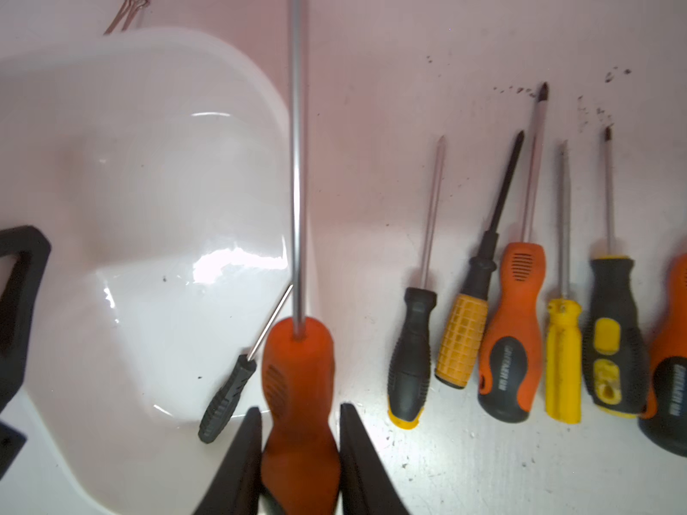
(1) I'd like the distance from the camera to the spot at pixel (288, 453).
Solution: Approximately 6.9 cm.
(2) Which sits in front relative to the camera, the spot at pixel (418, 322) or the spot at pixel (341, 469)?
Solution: The spot at pixel (341, 469).
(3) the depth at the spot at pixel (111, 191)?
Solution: Approximately 16.8 cm.
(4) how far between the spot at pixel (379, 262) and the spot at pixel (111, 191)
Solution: Approximately 18.8 cm.
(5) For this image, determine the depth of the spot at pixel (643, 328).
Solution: Approximately 20.2 cm.
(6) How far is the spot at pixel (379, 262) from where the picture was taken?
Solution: Approximately 22.1 cm.
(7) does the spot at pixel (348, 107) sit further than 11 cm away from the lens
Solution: Yes.
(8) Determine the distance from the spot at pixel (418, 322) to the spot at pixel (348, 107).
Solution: Approximately 15.7 cm.
